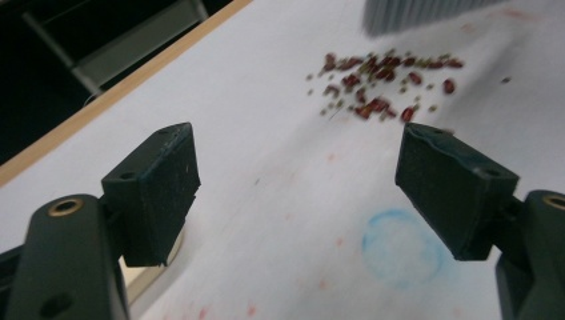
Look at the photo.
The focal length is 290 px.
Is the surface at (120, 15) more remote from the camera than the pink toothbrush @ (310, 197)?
I can't find the pink toothbrush in this picture.
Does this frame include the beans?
yes
